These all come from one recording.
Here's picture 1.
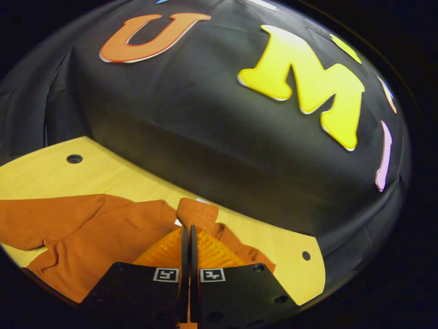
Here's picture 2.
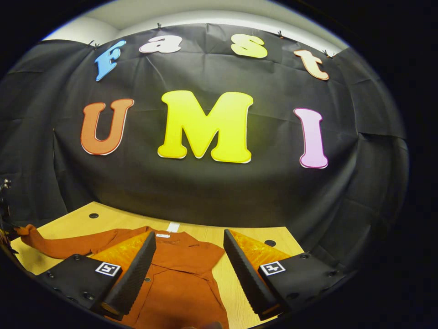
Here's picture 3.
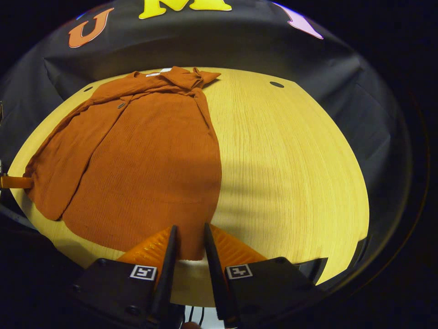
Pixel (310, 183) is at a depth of 199 millimetres.
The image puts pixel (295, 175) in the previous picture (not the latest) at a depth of 599 millimetres.
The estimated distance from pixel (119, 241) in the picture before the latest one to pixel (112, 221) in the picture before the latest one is 164 millimetres.
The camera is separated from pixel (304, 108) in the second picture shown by 595 millimetres.
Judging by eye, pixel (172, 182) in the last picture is 170 millimetres from the camera.
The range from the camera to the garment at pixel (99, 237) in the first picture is 159 millimetres.
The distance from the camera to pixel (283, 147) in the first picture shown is 324 millimetres.
